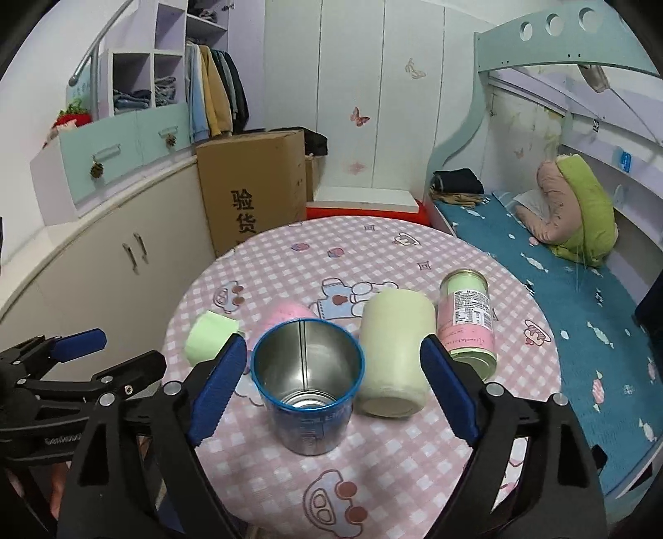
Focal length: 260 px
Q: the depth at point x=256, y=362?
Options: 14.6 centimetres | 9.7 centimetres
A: 14.6 centimetres
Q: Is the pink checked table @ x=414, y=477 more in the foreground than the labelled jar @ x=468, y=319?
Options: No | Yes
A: Yes
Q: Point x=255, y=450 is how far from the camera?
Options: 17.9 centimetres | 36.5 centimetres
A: 17.9 centimetres
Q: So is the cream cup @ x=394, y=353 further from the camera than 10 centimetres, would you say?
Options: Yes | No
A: Yes
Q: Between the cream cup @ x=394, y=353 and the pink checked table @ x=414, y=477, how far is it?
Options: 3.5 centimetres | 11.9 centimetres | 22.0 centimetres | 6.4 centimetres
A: 11.9 centimetres
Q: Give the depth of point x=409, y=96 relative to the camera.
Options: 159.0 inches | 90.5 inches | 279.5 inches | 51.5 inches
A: 51.5 inches
